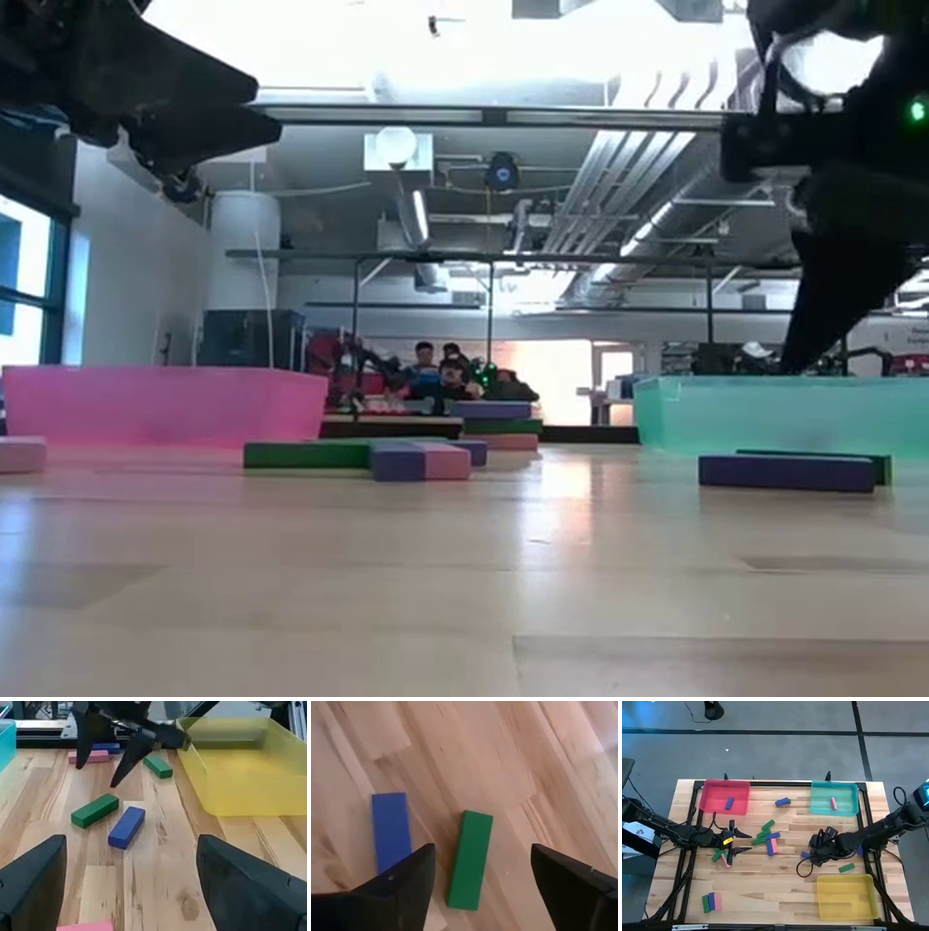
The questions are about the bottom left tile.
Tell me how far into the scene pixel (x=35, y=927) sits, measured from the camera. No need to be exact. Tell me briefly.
Relative to the camera, pixel (x=35, y=927) sits at a depth of 72 millimetres.

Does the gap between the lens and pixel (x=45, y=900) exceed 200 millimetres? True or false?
false

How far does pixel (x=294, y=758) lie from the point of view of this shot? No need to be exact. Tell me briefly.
The depth of pixel (x=294, y=758) is 565 millimetres.

